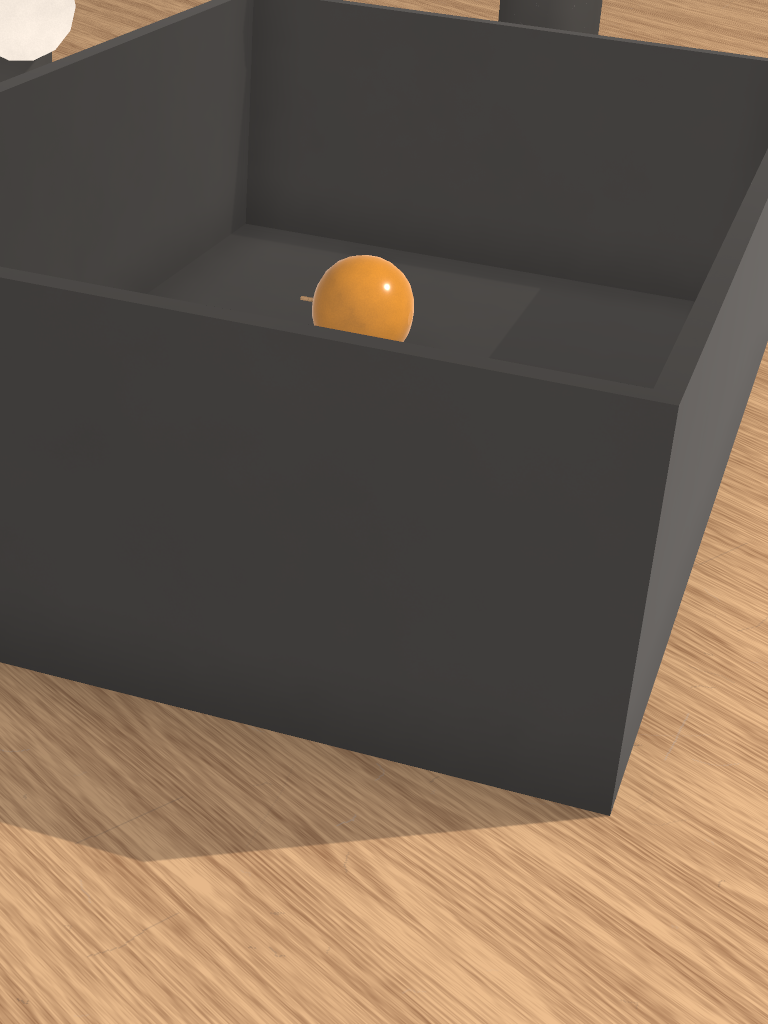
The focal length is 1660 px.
deeper of point 447,6 and point 34,474:
point 447,6
point 268,401 depth value (inches):
23.5
foreground pick, point 585,130 vs point 702,38:
point 585,130
nearer to lens (point 76,9 / point 321,99):
point 321,99
